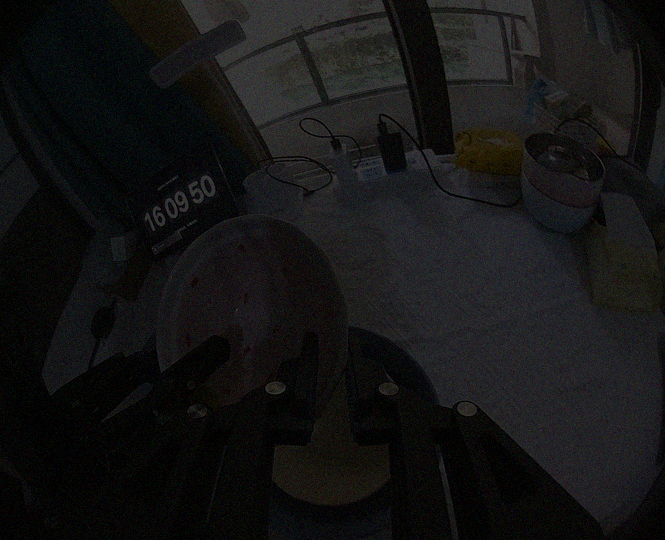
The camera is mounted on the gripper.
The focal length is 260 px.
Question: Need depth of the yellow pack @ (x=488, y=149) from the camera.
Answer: The distance from the camera to the yellow pack @ (x=488, y=149) comes out to 292 millimetres.

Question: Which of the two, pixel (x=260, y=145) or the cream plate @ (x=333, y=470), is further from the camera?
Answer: Out of pixel (x=260, y=145) and the cream plate @ (x=333, y=470), the one further from the camera is pixel (x=260, y=145).

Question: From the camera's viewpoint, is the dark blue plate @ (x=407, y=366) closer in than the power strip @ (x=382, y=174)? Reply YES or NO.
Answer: YES.

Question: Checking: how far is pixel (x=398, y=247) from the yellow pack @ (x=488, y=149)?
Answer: As the crow flies, pixel (x=398, y=247) to the yellow pack @ (x=488, y=149) is 210 millimetres.

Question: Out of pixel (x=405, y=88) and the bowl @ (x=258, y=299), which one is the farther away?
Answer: When pixel (x=405, y=88) and the bowl @ (x=258, y=299) are compared by camera distance, the farther is pixel (x=405, y=88).

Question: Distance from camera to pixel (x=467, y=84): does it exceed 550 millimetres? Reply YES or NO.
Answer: YES.

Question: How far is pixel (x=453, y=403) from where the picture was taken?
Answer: The z-distance from the camera to pixel (x=453, y=403) is 191 millimetres.

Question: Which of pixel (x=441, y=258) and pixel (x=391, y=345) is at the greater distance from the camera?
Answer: Looking at pixel (x=441, y=258) and pixel (x=391, y=345), the one further back is pixel (x=441, y=258).

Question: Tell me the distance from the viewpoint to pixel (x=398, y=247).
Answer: Relative to the camera, pixel (x=398, y=247) sits at a depth of 324 millimetres.

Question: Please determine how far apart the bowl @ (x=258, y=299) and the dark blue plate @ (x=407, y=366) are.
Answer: The 3D distance between the bowl @ (x=258, y=299) and the dark blue plate @ (x=407, y=366) comes to 110 millimetres.

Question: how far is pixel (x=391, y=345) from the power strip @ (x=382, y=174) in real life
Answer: A straight line from the power strip @ (x=382, y=174) to pixel (x=391, y=345) would be 310 millimetres long.

